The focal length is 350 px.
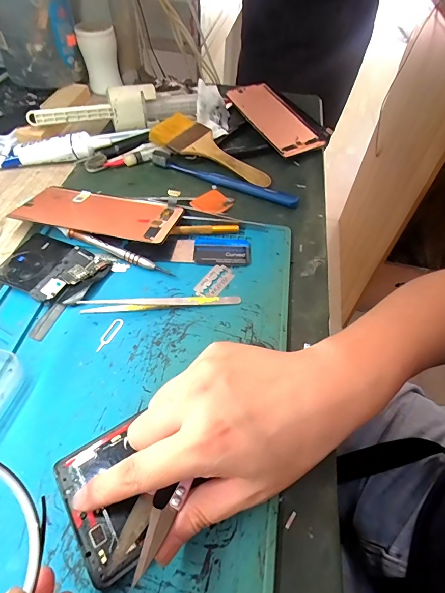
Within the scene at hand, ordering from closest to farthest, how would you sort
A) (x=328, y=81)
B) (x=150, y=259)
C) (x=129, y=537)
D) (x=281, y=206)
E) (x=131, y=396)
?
1. (x=129, y=537)
2. (x=131, y=396)
3. (x=150, y=259)
4. (x=281, y=206)
5. (x=328, y=81)

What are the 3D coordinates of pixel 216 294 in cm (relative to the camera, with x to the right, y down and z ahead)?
(-0.5, -0.2, 31.0)

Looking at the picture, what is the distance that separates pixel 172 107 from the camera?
18.38 inches

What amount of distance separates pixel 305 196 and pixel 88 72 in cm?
40.0

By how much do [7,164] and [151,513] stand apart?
41.8 centimetres

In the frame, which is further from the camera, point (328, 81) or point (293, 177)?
point (328, 81)

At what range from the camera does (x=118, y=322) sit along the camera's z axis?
288mm

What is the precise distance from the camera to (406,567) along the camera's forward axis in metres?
0.339

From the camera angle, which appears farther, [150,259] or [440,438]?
[440,438]

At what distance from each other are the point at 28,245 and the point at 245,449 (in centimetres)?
28.1

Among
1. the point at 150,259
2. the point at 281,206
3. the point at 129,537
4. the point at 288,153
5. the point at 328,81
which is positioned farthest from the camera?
the point at 328,81

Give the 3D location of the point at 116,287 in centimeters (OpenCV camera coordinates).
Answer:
(-9.5, -0.8, 31.2)

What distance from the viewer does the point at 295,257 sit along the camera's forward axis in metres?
0.342

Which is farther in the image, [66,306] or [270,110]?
[270,110]

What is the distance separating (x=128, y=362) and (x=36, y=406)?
68 millimetres

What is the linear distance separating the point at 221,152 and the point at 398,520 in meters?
0.478

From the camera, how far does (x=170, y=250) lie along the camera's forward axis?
341 mm

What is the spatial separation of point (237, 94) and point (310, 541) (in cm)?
52.0

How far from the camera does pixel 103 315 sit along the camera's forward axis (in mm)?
292

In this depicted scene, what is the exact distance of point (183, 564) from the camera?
0.636 feet

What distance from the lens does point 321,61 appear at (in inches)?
33.38

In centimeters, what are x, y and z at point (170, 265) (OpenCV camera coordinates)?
(-4.9, -2.9, 32.6)

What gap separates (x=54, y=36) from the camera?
471mm
